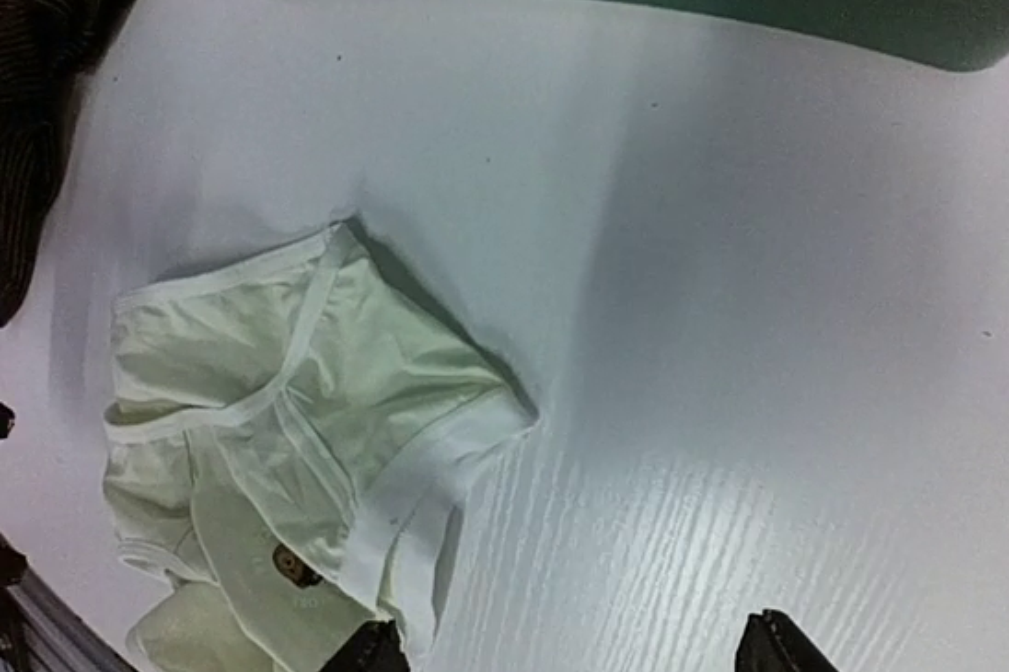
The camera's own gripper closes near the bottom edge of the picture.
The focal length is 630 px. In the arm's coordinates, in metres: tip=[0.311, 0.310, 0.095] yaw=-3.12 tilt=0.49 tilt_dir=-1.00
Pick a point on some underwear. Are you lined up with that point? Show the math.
Underwear: at (297, 463)
Spot straight below the gripper: (660, 485)
Gap right in the picture ≈ -0.127 m
Gap up in the picture ≈ 0.002 m
Picture right, in the arm's axes = (cos(yaw), sin(yaw)) = (cos(-3.12), sin(-3.12)) = (-1.000, -0.022)
Picture up, in the arm's axes = (-sin(yaw), cos(yaw)) = (0.022, -1.000)
Move = gap right × picture right + gap up × picture up = -0.127 × (-1.000, -0.022) + 0.002 × (0.022, -1.000) = (0.127, 0.001) m
Goal = tip + move = (0.311, 0.310) + (0.127, 0.001) = (0.438, 0.311) m
Distance to move = √(0.127² + 0.001²) = 0.127 m
Lined up (within 0.02 m)? 0.127 ≥ 0.02, so no
